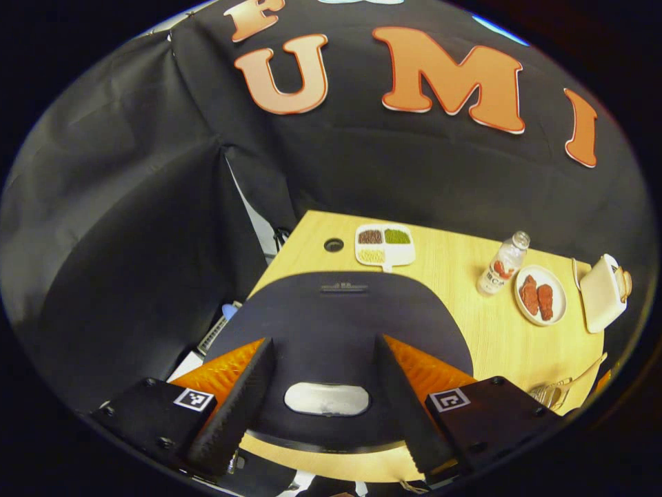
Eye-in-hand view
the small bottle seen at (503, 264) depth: 0.34 m
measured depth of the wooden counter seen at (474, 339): 0.35 m
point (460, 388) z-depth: 0.07 m
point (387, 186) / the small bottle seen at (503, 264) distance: 0.39 m
